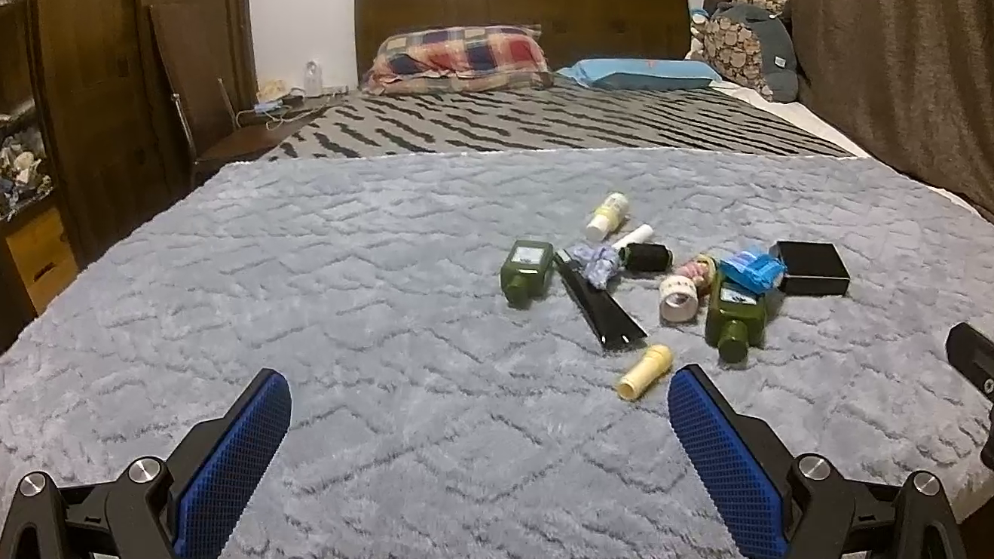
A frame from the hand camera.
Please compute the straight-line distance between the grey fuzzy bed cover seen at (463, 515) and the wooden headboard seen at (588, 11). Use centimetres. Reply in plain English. Somewhere around 198.3 cm.
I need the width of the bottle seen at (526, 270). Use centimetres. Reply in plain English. 4.3 cm, roughly.
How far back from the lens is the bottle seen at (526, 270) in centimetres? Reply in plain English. Its depth is about 41.4 cm.
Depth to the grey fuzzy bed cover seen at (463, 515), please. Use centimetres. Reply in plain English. Estimated at 22.2 cm.
